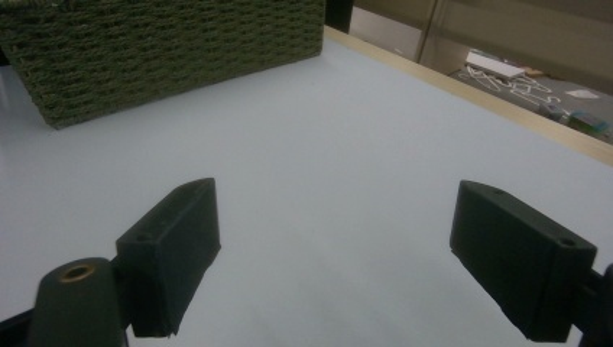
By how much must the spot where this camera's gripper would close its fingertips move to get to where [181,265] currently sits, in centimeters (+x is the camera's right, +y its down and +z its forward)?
(-3.9, 1.5, -3.7)

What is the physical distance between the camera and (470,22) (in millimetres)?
1482

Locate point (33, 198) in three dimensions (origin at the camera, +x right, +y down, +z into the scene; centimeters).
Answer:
(-22.4, 2.1, 25.7)

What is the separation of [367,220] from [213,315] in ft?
0.442

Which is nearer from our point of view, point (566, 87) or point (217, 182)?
point (217, 182)

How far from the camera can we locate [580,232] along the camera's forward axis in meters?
0.258

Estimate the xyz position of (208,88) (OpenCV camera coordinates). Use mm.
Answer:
(-126, -110, 408)

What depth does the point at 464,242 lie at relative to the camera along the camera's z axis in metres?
0.095

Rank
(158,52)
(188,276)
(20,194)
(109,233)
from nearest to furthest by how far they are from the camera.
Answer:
(188,276), (109,233), (20,194), (158,52)

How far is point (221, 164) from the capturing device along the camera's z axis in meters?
0.300

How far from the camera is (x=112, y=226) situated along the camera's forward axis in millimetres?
240

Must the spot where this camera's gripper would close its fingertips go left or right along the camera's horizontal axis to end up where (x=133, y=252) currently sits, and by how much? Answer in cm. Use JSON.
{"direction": "left", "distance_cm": 4.5}

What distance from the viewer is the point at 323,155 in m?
0.317

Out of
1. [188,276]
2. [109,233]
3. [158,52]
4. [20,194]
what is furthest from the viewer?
[158,52]

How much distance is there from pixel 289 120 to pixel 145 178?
0.162 meters

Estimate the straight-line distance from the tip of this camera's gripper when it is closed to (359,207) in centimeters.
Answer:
16.1

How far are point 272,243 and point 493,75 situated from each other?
2323mm

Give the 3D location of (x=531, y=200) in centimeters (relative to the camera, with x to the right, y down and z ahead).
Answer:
(20.5, 2.4, 28.3)

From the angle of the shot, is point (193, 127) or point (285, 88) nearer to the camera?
point (193, 127)

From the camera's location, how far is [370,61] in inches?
19.77

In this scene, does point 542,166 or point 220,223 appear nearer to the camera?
point 220,223

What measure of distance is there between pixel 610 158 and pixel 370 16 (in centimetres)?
200.7

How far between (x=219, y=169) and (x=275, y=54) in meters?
0.234

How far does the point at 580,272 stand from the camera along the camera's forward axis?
0.067 metres

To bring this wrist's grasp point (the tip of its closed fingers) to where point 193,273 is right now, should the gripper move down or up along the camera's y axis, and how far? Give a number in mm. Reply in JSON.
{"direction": "down", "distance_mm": 20}

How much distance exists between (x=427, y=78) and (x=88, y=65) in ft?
1.490

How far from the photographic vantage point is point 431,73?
522mm
